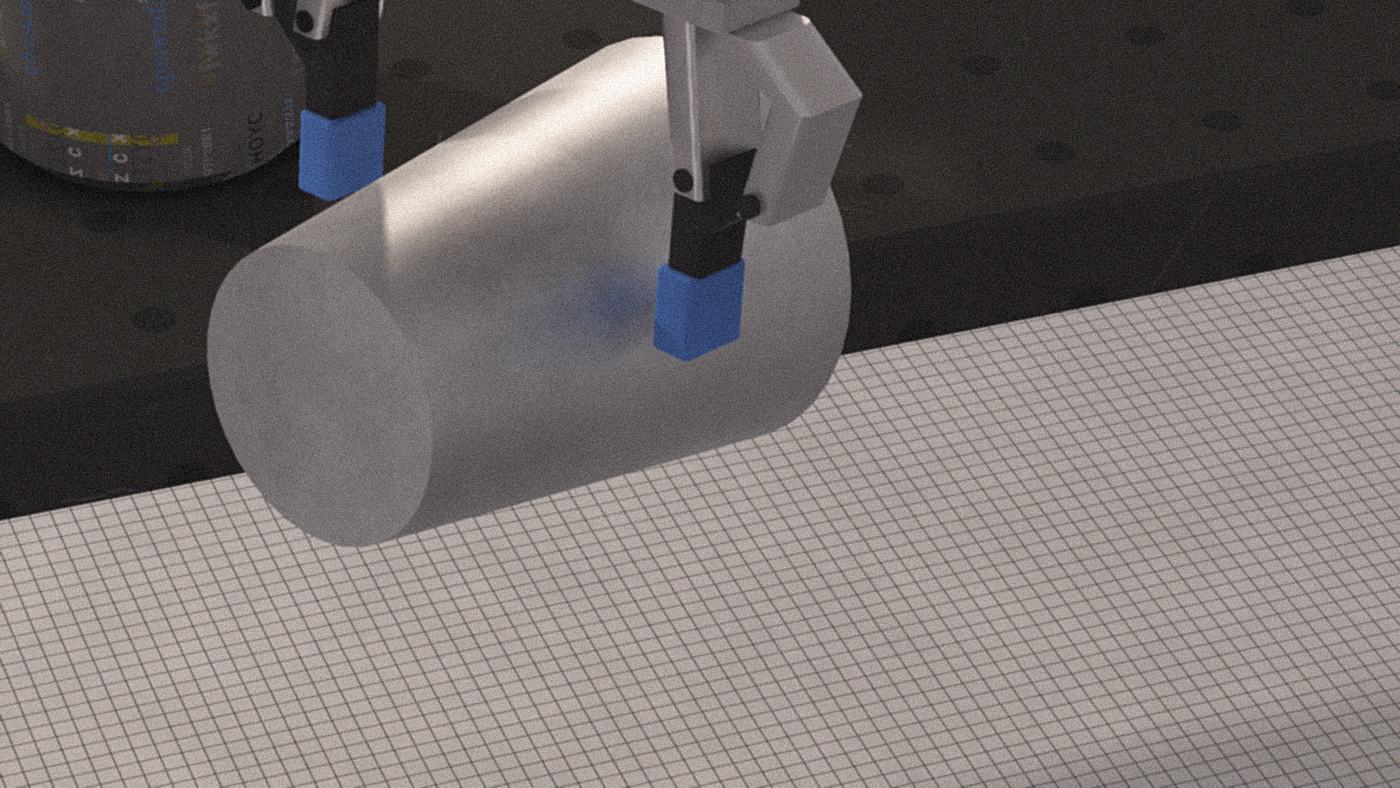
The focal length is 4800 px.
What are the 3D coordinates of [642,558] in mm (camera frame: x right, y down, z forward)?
(-30, 86, 2506)

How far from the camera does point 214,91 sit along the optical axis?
1.065 m

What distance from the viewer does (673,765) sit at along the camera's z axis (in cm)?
236.2

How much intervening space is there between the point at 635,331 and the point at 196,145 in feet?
0.698

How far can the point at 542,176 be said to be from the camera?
89.0 centimetres

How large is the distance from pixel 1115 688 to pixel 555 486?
1542 millimetres

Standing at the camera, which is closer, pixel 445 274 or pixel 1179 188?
pixel 445 274

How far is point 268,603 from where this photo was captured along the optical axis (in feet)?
8.101

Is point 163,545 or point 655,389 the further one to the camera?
point 163,545

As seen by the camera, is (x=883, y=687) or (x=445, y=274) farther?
(x=883, y=687)

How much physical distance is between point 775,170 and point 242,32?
0.815 feet

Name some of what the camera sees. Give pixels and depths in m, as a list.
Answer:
- cup [508,321]: 0.870 m

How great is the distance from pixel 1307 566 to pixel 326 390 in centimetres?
168.0

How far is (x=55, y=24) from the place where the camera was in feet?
3.460

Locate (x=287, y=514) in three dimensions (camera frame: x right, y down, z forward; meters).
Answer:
(-0.077, 0.022, 0.893)

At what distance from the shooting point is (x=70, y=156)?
1.073 m

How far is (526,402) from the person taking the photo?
873mm

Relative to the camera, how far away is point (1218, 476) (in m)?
2.575
